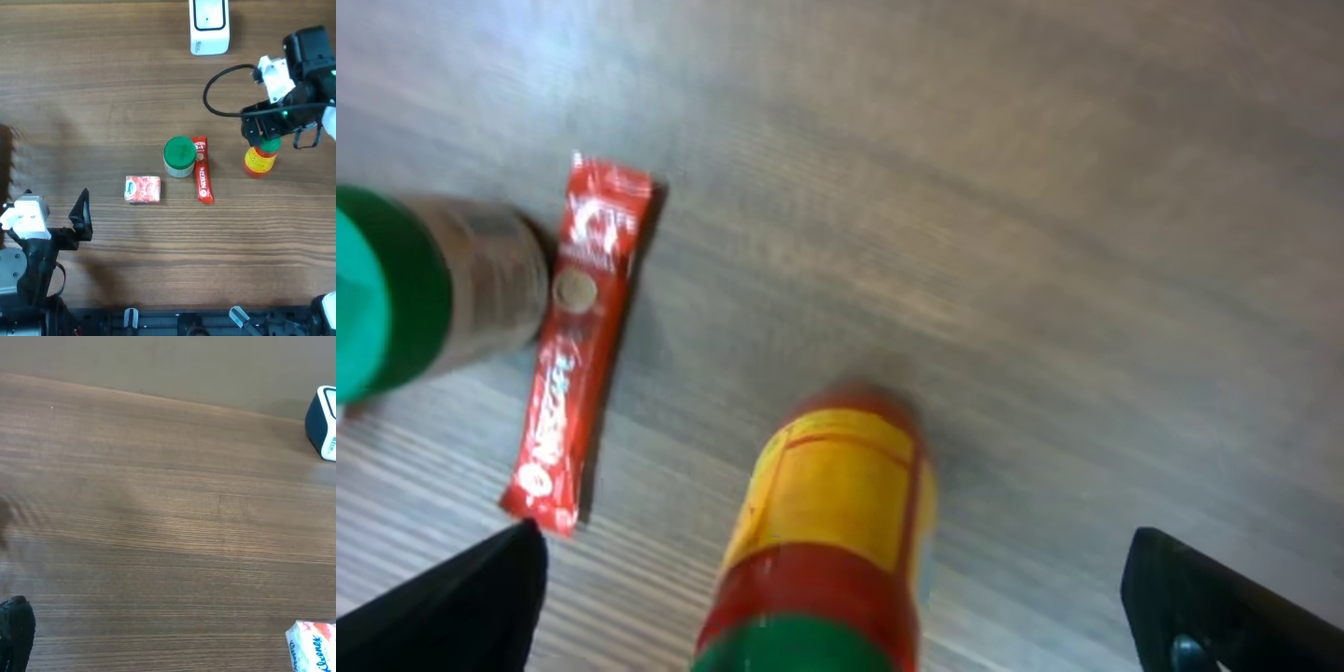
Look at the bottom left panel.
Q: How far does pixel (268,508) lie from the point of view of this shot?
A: 37.8 cm
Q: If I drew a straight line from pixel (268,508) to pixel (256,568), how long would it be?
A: 10.4 cm
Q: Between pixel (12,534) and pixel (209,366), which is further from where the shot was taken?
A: Pixel (209,366)
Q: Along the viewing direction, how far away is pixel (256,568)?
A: 30.4 cm
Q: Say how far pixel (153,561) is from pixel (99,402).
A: 34.5 cm
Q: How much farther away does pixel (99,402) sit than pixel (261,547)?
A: 20.9 cm
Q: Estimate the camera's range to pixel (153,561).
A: 29.9 cm
